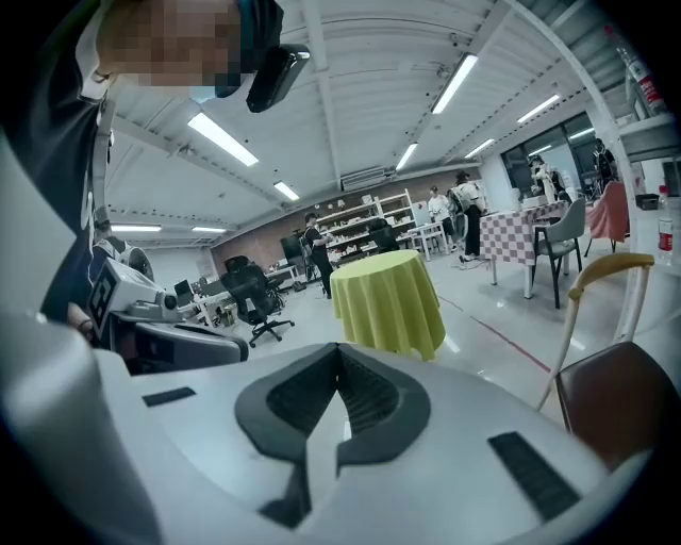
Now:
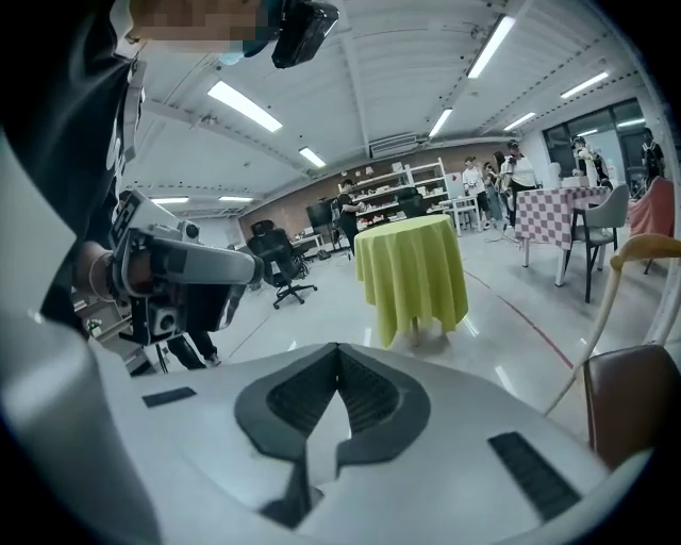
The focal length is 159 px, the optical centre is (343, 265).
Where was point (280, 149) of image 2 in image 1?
[255, 182]
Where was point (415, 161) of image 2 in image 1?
[383, 193]
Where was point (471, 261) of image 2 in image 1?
[442, 284]
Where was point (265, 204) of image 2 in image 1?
[239, 235]
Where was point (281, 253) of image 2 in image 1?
[256, 290]
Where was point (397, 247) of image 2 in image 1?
[371, 286]
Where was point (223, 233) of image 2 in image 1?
[195, 264]
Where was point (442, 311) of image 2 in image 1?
[419, 341]
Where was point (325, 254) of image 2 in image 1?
[300, 286]
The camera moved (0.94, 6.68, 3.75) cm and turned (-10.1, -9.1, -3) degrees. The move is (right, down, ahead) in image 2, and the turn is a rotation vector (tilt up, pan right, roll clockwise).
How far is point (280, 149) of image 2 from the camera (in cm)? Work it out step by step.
Same point in image 1: (255, 182)
Lens distortion: too large to triangulate
Depth ≈ 286.7 cm
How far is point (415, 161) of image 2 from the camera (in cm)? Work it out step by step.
Same point in image 1: (383, 193)
Lens distortion: too large to triangulate
Depth ≈ 386.9 cm
